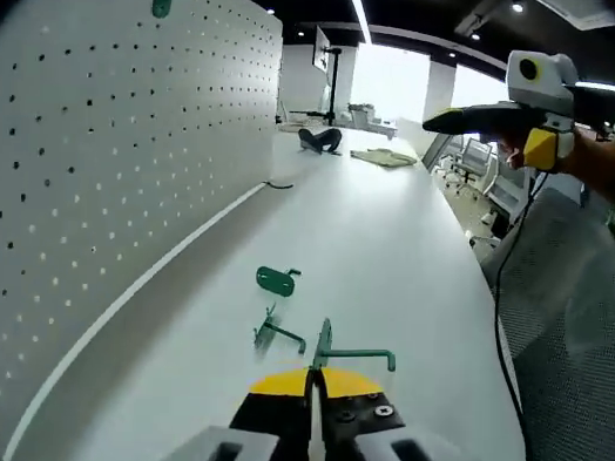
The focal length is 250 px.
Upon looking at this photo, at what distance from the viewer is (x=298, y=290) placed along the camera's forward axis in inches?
10.20

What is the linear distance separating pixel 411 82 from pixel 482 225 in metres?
3.907

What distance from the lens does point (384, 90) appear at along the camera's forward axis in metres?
4.741

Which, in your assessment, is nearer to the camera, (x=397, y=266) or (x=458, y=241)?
(x=397, y=266)

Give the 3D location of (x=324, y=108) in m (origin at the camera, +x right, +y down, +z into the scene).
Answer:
(0.151, -1.123, 2.078)

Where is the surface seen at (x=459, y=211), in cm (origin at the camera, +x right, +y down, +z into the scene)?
(191.8, -27.7, 271.8)

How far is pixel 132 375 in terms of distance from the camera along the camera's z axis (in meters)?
0.142

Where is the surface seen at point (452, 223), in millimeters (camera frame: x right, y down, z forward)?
(301, -20, 454)

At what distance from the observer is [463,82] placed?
413.3cm

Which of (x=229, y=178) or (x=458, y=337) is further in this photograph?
(x=229, y=178)

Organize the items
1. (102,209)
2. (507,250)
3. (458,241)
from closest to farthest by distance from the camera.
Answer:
(102,209), (507,250), (458,241)

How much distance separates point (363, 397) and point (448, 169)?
5243 millimetres

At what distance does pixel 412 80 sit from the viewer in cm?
449.0

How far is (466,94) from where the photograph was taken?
422.2 centimetres

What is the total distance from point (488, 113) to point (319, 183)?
16.51 inches

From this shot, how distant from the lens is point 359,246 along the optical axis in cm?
34.3

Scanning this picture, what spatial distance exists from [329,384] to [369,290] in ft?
0.631

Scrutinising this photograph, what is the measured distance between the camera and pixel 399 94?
15.392 feet

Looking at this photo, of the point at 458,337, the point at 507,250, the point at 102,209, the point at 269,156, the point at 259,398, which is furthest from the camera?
the point at 269,156

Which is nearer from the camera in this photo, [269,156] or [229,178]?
[229,178]

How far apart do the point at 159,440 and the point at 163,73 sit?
1.090ft

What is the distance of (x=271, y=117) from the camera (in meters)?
0.482

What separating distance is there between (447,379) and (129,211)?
347mm
